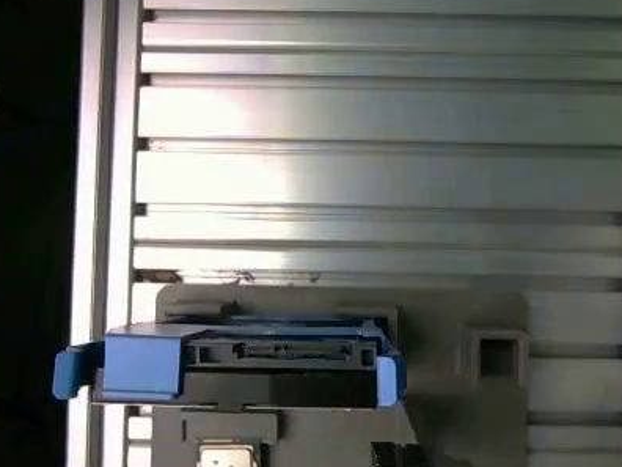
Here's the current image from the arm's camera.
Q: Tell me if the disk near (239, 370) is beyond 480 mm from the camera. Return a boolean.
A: false
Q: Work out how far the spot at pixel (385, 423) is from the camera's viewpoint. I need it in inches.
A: I'd say 14.1 in.
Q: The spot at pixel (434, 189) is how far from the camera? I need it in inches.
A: I'd estimate 14.6 in.
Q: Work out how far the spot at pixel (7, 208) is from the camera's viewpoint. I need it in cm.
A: I'd estimate 125.6 cm.
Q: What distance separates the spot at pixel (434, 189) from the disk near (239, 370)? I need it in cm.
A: About 19.7 cm, straight-line.
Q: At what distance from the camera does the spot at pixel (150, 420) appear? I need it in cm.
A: It's 37.5 cm away.
